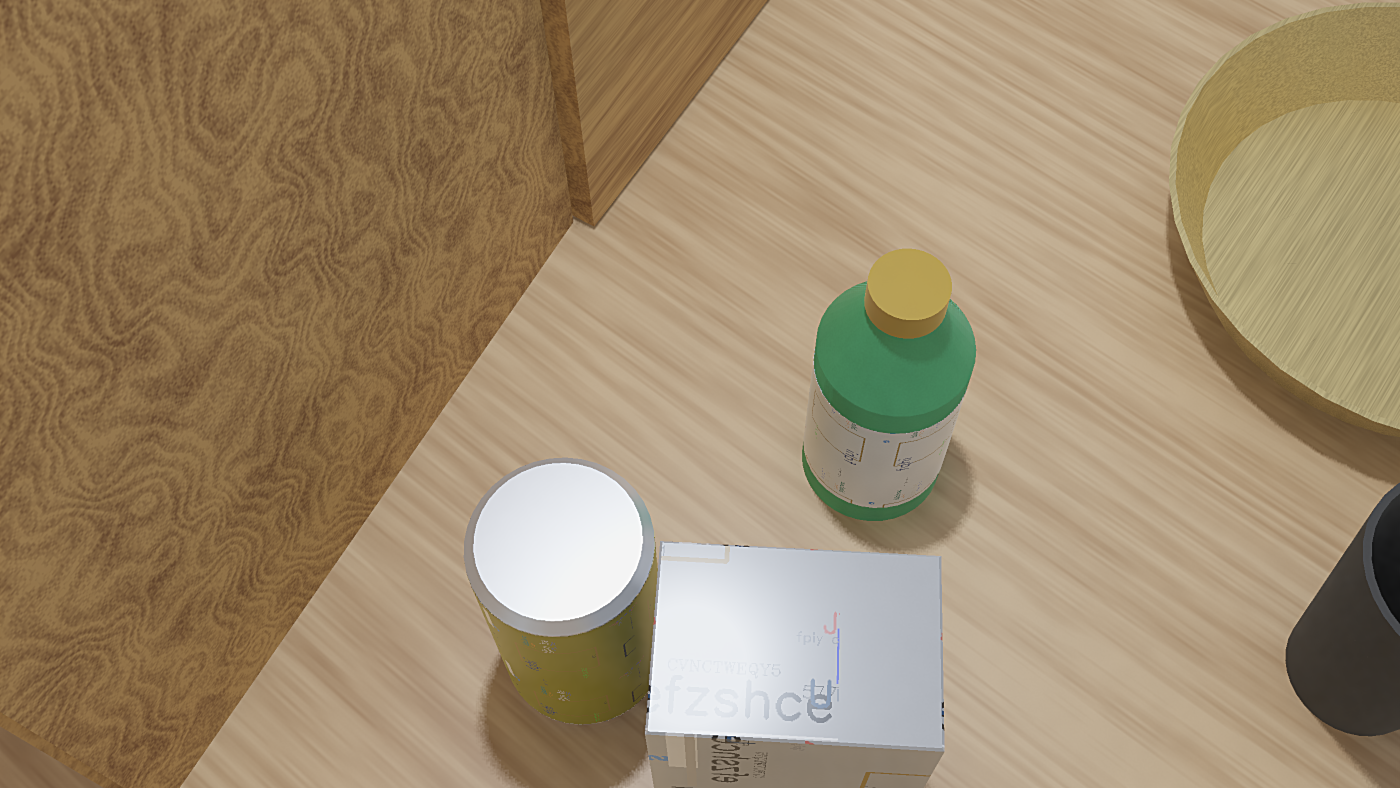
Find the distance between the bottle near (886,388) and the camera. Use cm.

53.6

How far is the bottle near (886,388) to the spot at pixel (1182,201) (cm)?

21.7

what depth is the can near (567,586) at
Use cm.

49.0

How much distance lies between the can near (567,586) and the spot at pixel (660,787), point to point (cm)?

7.4

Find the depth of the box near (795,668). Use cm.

43.1

